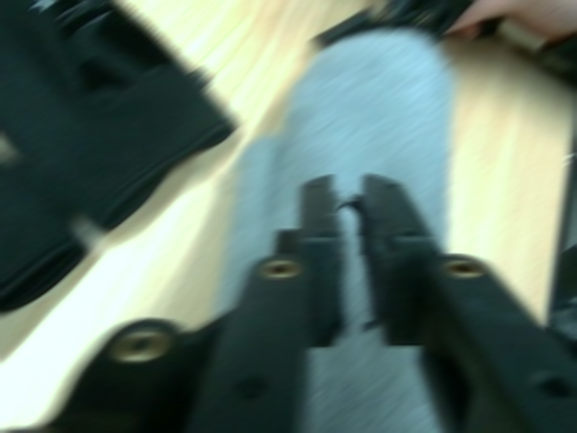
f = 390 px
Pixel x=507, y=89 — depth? 10.8 inches
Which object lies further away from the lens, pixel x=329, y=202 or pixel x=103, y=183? pixel x=103, y=183
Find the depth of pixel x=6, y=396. 6.4 inches
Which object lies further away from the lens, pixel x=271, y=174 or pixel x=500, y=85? pixel x=500, y=85
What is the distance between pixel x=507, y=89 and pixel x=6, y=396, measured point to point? 13.2 inches
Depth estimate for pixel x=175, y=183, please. 8.1 inches
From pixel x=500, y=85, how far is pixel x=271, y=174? 7.7 inches
